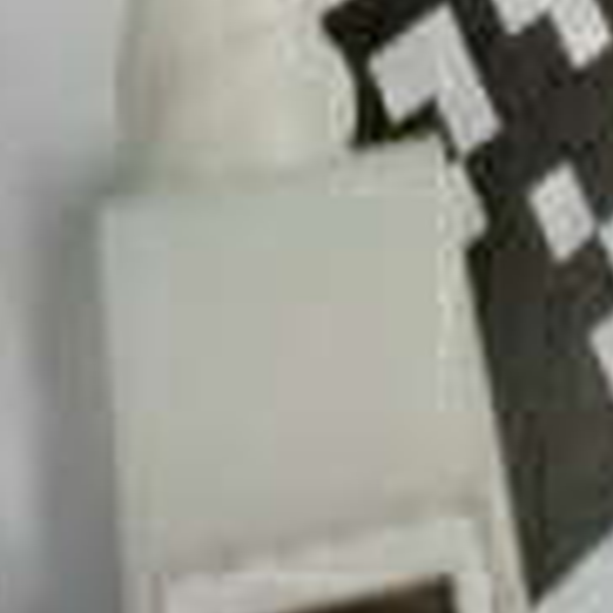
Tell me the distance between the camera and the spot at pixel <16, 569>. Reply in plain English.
About 11 cm.
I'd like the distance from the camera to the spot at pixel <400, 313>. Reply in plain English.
Close to 9 cm.
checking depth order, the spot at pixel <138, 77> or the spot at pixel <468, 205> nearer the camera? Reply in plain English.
That's the spot at pixel <138, 77>.
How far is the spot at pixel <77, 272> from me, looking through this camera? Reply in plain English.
It's roughly 12 cm from the lens.
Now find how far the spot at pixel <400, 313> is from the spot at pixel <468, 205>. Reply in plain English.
Approximately 4 cm.
